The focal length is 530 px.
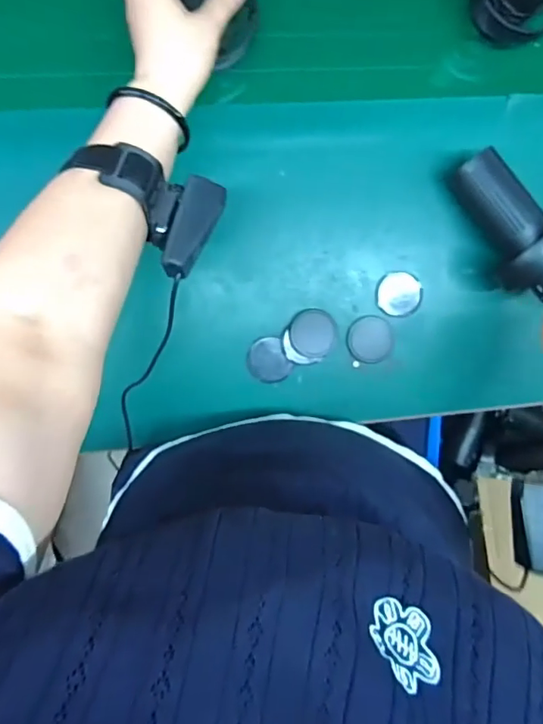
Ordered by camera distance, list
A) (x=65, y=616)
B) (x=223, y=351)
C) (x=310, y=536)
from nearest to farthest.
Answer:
(x=65, y=616)
(x=310, y=536)
(x=223, y=351)

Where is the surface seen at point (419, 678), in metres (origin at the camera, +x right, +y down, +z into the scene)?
(0.060, 0.126, 0.215)

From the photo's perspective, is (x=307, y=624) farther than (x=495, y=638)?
No

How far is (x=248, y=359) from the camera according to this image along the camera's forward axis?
569 millimetres

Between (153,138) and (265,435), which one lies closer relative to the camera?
(153,138)

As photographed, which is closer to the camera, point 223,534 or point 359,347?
point 223,534

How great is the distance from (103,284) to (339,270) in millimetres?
300

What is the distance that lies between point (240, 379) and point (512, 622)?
37.6 cm

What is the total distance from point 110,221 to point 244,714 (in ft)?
0.874

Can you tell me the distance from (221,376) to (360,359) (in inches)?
5.97

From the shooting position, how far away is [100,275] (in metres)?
0.319

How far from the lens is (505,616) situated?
0.786 feet

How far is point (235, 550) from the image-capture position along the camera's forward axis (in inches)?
8.89

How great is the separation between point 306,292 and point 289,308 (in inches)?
0.97

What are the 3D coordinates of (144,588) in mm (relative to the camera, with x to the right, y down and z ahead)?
(-48, 86, 213)

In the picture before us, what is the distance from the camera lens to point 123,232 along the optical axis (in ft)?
1.102

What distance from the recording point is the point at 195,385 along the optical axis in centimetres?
56.3

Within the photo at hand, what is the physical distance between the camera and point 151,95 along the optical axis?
1.207 feet

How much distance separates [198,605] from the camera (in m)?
0.206

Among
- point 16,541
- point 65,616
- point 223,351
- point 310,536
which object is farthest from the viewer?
point 223,351

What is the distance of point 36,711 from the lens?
0.575 feet

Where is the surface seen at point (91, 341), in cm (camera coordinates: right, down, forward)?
(-10.4, -1.3, 31.6)

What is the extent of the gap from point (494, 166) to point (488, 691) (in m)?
0.456
